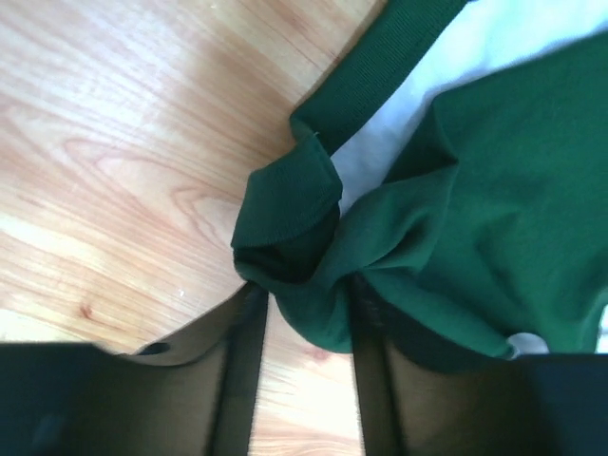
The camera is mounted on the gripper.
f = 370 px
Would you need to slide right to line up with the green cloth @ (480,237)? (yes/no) Yes
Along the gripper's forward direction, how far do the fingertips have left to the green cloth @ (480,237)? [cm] 3.9
